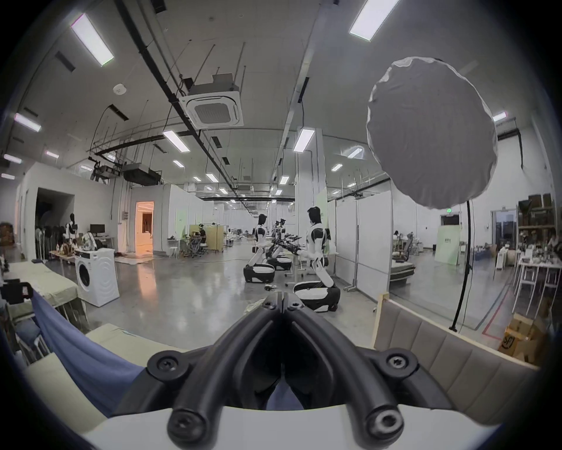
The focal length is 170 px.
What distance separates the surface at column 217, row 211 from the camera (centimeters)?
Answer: 803.4 cm.
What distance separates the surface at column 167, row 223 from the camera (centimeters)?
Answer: 606.5 cm.
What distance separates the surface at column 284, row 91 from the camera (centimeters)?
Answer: 389.2 cm.
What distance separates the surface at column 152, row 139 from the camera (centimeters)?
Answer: 329.1 cm.
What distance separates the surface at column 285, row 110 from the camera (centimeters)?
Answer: 482.6 cm.
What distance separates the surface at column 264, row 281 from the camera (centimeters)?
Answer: 365.9 cm.
